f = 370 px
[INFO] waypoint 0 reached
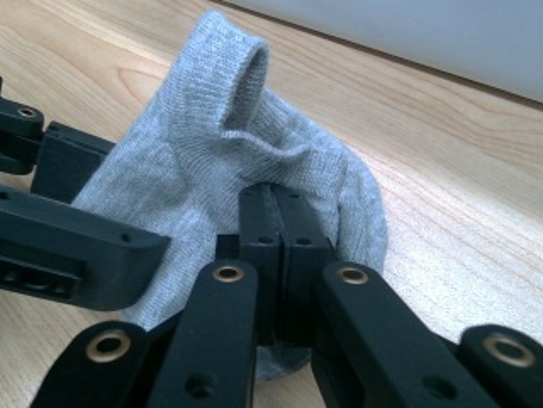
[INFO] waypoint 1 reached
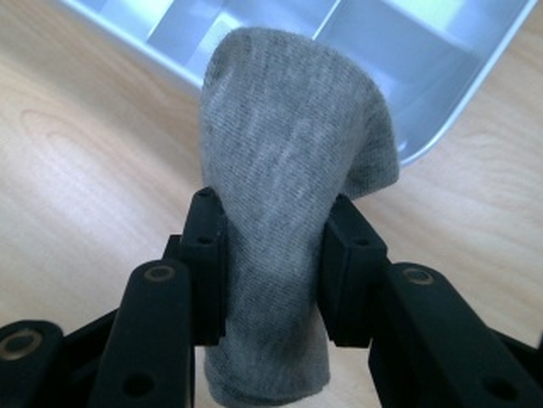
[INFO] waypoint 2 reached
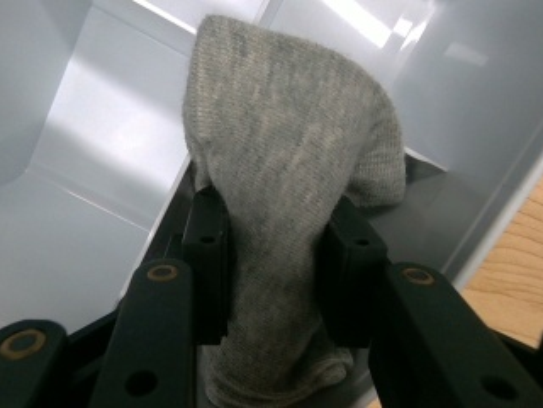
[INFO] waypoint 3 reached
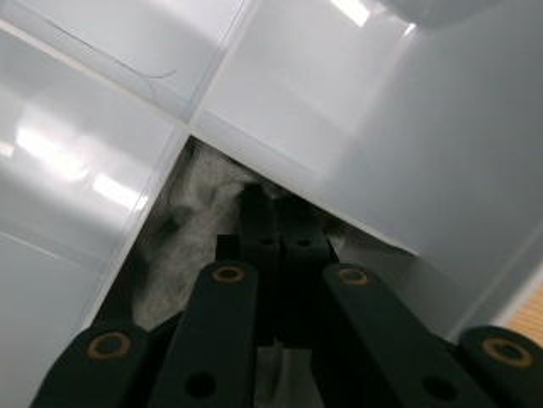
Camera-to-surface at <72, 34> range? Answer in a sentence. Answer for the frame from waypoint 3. The surface at <72, 34> lies at roughly 104 mm from the camera.
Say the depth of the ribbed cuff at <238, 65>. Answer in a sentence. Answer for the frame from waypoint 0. The photo places the ribbed cuff at <238, 65> at a depth of 82 mm.
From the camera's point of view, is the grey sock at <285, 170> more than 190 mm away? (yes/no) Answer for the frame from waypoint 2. No
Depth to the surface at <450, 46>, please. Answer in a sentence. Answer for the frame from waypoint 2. In camera coordinates, the surface at <450, 46> has a depth of 127 mm.
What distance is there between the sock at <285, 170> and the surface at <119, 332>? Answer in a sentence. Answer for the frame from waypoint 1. As the crow flies, the sock at <285, 170> to the surface at <119, 332> is 46 mm.
